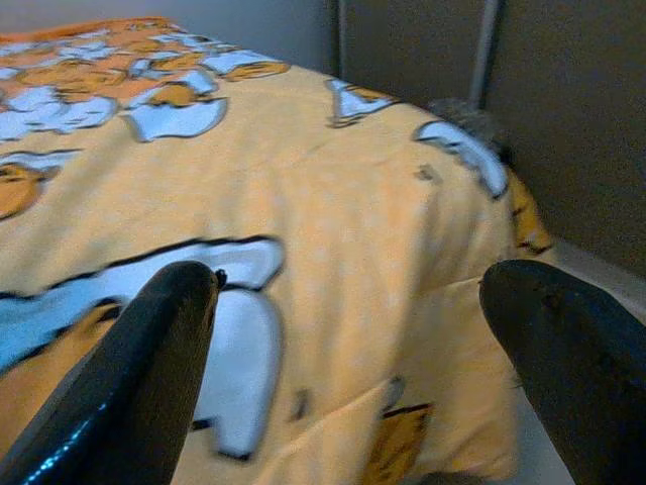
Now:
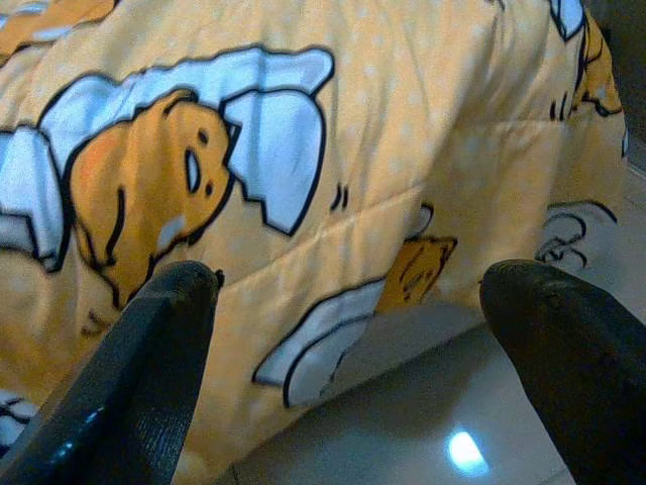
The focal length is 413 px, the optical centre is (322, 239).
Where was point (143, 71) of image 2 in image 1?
[65, 280]
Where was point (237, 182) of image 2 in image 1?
hidden
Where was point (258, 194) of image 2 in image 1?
[206, 417]
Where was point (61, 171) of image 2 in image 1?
out of view
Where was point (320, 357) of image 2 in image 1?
out of view
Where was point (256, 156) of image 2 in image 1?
hidden
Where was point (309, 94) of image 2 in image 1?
[257, 290]
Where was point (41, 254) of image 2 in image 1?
out of view
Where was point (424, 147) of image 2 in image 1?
[385, 334]
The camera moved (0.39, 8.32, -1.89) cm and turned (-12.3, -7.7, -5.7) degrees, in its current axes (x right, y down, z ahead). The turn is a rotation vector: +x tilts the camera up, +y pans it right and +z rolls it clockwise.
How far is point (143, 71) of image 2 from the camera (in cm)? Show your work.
Same point in image 1: (65, 280)
Lens distortion: small
With the camera's turn undone = (65, 280) rotated by (12.3, 7.7, 5.7) degrees = (137, 170)
Disparity in y = 170 - 71 = 99 px
Pixels from centre = 170 - 239 = -69 px
Depth = (focal length * move down - pixels from centre * move ahead) / disparity = (413 * 8.32 - (-69) * (-1.89)) / 99 = (3436.16 - 130.41) / 99 = 3305.75 / 99 = 33.4 cm
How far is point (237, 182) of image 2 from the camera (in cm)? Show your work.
Same point in image 1: hidden, so can't triangulate
Depth ≈ 30.3 cm
